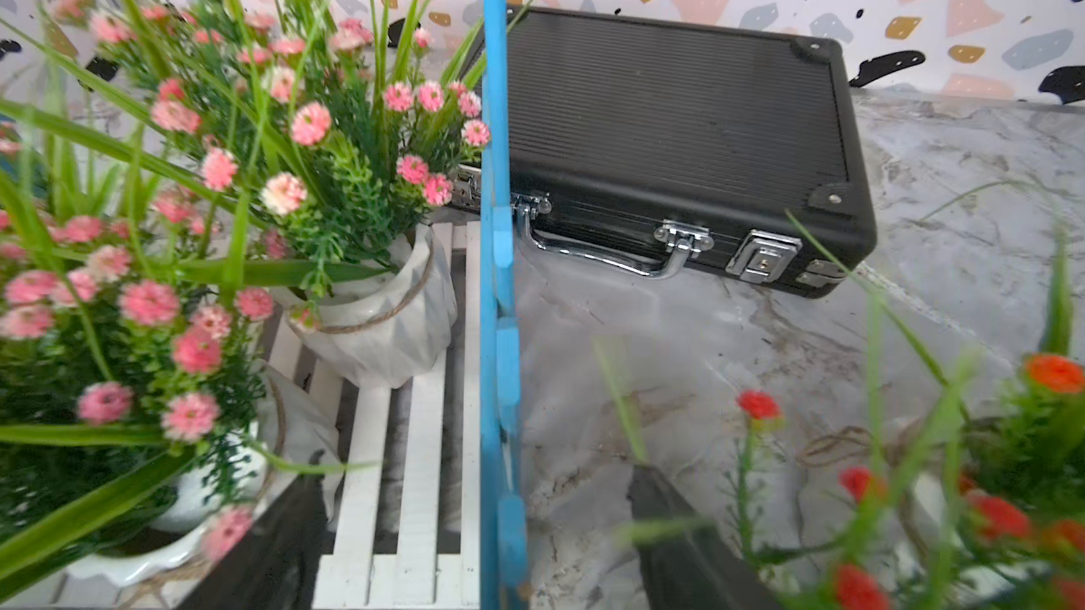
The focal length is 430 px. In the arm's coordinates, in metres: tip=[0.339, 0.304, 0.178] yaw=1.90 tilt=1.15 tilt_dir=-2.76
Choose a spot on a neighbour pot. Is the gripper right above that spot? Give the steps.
Neighbour pot: at (383, 332)
Going straight down, the gripper lands at: (487, 505)
Offset right in the image ~ -0.056 m
Offset up in the image ~ 0.080 m
Image right, in the arm's axes = (cos(yaw), sin(yaw)) = (cos(1.90), sin(1.90)) = (-0.323, 0.946)
Image up, in the arm's axes = (-sin(yaw), cos(yaw)) = (-0.946, -0.323)
Move = offset right * image right + offset up * image up = -0.056 * (-0.323, 0.946) + 0.080 * (-0.946, -0.323) = (-0.058, -0.079) m
Target = tip + move = (0.339, 0.304) + (-0.058, -0.079) = (0.281, 0.225) m
Distance to move = sqrt((-0.058)**2 + (-0.079)**2) = 0.098 m
Lined up (within 0.02 m)? 0.098 >= 0.02, so no
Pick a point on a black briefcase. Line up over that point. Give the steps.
Black briefcase: at (682, 131)
Going straight down, the gripper lands at: (487, 505)
Offset right in the image ~ 0.128 m
Offset up in the image ~ 0.223 m
Image right, in the arm's axes = (cos(yaw), sin(yaw)) = (cos(1.90), sin(1.90)) = (-0.323, 0.946)
Image up, in the arm's axes = (-sin(yaw), cos(yaw)) = (-0.946, -0.323)
Move = offset right * image right + offset up * image up = 0.128 * (-0.323, 0.946) + 0.223 * (-0.946, -0.323) = (-0.252, 0.049) m
Target = tip + move = (0.339, 0.304) + (-0.252, 0.049) = (0.087, 0.353) m
Distance to move = sqrt((-0.252)**2 + 0.049**2) = 0.257 m
Already lined up (within 0.02 m)? 0.257 >= 0.02, so no
